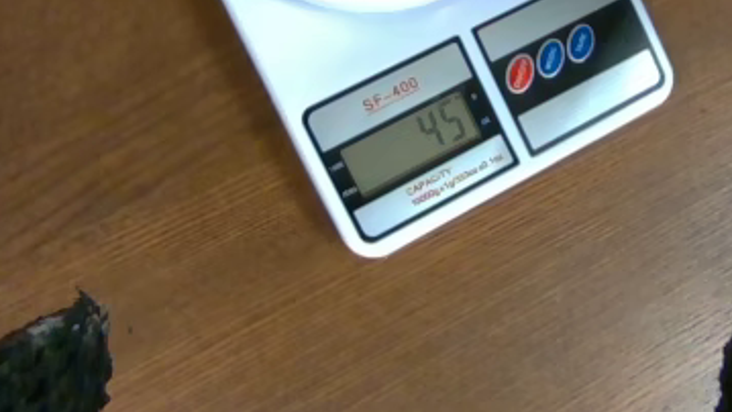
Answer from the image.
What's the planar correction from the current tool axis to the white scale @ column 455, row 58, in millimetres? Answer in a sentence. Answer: To line the gripper up with the white scale @ column 455, row 58 in its own frame, it should move 11 mm to the right and 21 mm down.
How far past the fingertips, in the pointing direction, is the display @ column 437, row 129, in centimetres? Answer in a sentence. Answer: In the pointing direction, the distance still to close between the jaws and the display @ column 437, row 129 is 15.6 cm.
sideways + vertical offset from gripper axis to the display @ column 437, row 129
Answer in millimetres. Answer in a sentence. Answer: Aligning the claw with the display @ column 437, row 129 in the end effector's frame takes 4 mm to the right and 44 mm down.
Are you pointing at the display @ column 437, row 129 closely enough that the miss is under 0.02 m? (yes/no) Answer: no
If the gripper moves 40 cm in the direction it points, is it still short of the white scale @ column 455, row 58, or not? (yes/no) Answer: no
